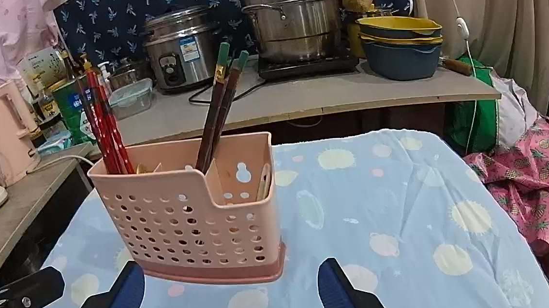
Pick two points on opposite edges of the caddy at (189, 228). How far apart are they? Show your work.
Real span ≈ 15.8 cm
Edge pixels: (178, 140), (196, 282)
Apparent span = √((196 - 178)² + (282 - 140)²) = 143 px
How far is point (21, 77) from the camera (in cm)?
90.0
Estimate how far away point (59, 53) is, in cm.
107.5
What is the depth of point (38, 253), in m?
0.611
